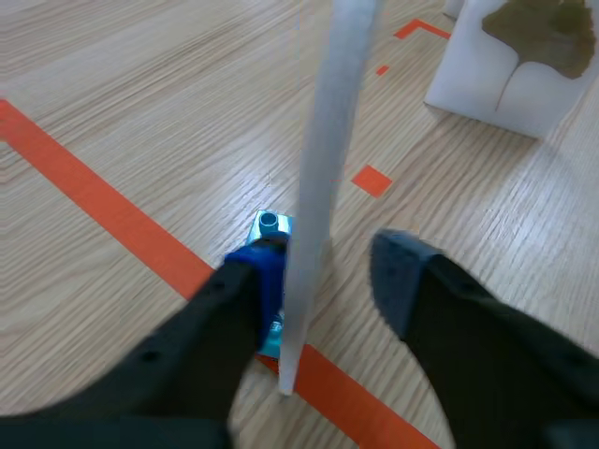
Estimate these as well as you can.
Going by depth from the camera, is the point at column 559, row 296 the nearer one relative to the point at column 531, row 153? Yes.
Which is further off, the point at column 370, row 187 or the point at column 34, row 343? point at column 370, row 187
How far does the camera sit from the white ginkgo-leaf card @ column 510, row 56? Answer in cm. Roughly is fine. 24
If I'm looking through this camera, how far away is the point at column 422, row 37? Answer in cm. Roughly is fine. 33
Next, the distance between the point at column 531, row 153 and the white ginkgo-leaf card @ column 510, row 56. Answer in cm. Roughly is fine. 7
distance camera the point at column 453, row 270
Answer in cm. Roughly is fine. 10
